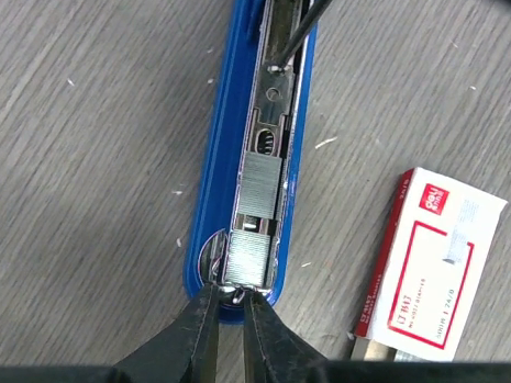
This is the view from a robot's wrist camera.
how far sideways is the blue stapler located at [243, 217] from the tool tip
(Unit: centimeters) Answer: 0.5 cm to the right
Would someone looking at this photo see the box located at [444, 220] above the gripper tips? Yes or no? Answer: yes
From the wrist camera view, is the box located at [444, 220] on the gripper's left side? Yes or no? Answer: no
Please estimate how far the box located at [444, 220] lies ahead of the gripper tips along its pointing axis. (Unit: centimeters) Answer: about 3.0 cm
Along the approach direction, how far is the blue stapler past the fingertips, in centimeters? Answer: about 1.3 cm
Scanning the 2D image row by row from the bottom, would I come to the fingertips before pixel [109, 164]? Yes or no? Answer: yes
